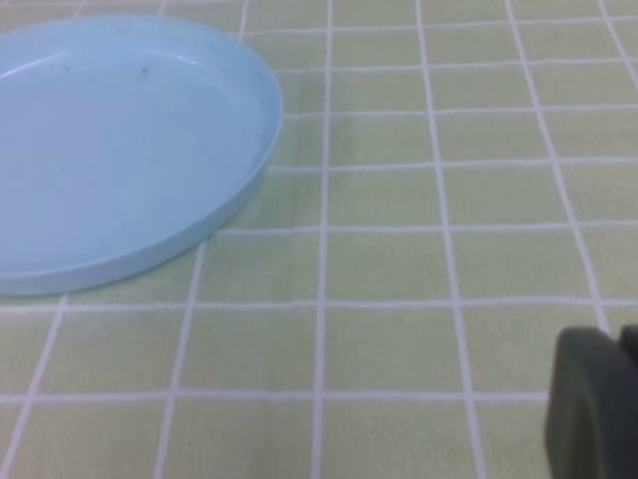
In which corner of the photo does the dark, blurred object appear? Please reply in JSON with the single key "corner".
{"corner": "bottom right"}

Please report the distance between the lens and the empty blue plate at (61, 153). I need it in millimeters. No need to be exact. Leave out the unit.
405

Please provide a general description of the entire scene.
A light blue, round, plate-like dish with nothing on it lies at the upper left, partly outside the frame. It rests on a muted green surface marked with a grid of pale lines. A dark, blurred object, possibly part of the gripper, intrudes at the lower right, and the rest of the surface is bare.

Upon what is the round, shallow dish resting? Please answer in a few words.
On a green surface with a pale grid pattern.

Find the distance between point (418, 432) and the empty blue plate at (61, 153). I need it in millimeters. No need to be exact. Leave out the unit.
232

